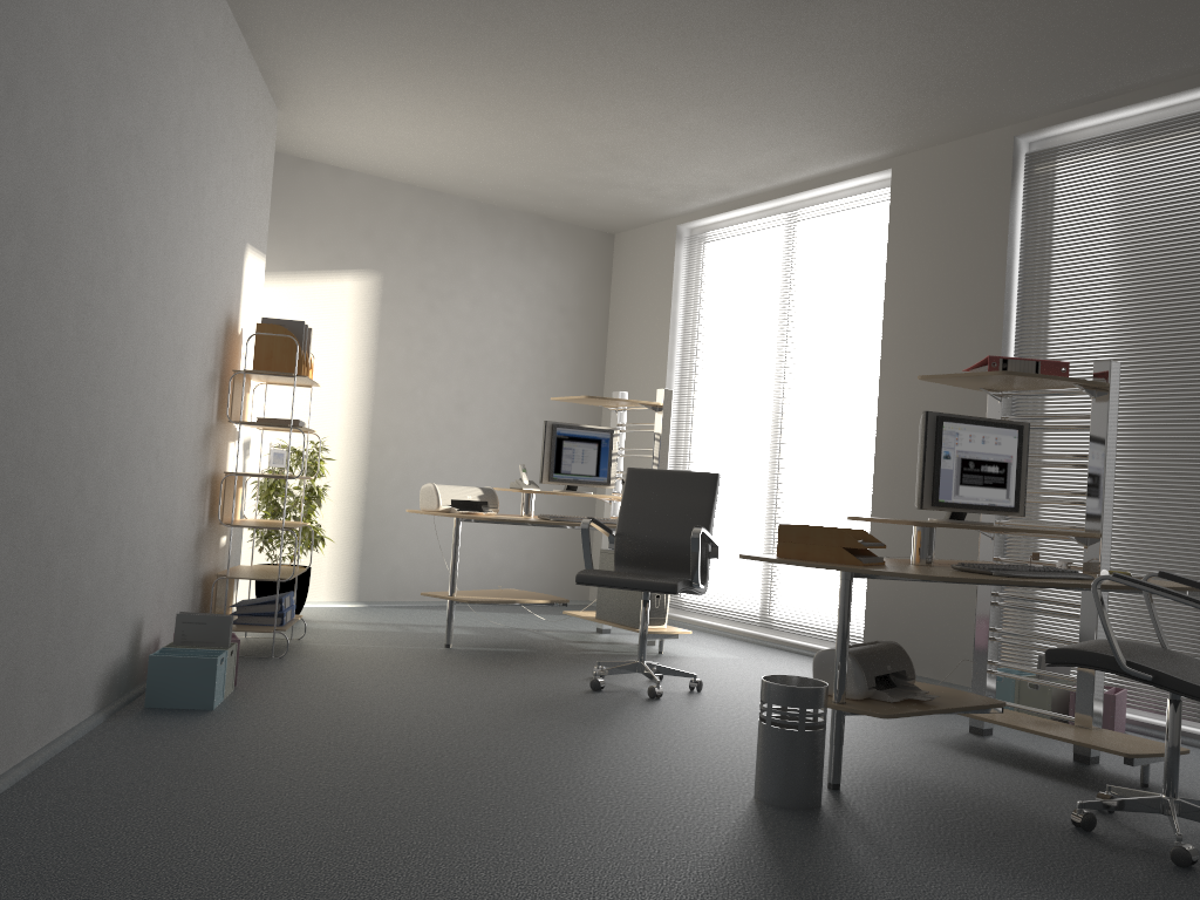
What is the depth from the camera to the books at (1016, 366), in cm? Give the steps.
Edges: (967, 367), (1069, 372)
Real span parallel to the image plane ~ 40.7 cm
Apparent span = sqrt((1069 - 967)**2 + (372 - 367)**2) = 102 px
Focal length ~ 1040 px
Depth = focal length * real span / apparent span = 1040 * 40.7 / 102 = 415.0 cm
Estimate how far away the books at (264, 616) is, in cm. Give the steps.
Edges: (233, 613), (294, 615)
Real span parallel to the image plane ~ 30.9 cm
Apparent span = sqrt((294 - 233)**2 + (615 - 613)**2) = 61 px
Depth = focal length * real span / apparent span = 1040 * 30.9 / 61 = 526.8 cm
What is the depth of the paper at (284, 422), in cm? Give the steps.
Edges: (256, 421), (306, 424)
Real span parallel to the image plane ~ 26.1 cm
Apparent span = sqrt((306 - 256)**2 + (424 - 421)**2) = 50 px
Depth = focal length * real span / apparent span = 1040 * 26.1 / 50 = 542.9 cm
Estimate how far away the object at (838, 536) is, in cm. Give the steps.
Edges: (777, 538), (884, 543)
Real span parallel to the image plane ~ 37.1 cm
Apparent span = sqrt((884 - 777)**2 + (543 - 538)**2) = 107 px
Depth = focal length * real span / apparent span = 1040 * 37.1 / 107 = 360.6 cm
